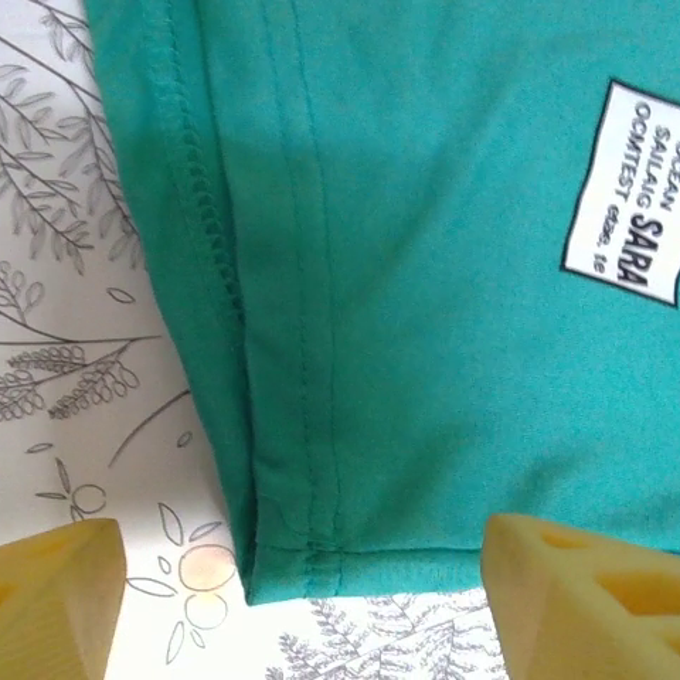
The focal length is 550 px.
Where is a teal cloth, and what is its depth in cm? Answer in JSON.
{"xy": [354, 173], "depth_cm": 12.3}
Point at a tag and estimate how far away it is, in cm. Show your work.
Pixel: (653, 149)
Opposite edges: (618, 286), (669, 100)
Span in the image = √((669 - 618)² + (286 - 100)²) = 193 px
Physical span ≈ 4.8 cm
Depth = focal length · physical span / span in the image = 550 · 4.8 / 193 = 13.7 cm
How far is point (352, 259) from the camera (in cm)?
12.3
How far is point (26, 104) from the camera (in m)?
0.112
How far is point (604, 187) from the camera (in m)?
0.134
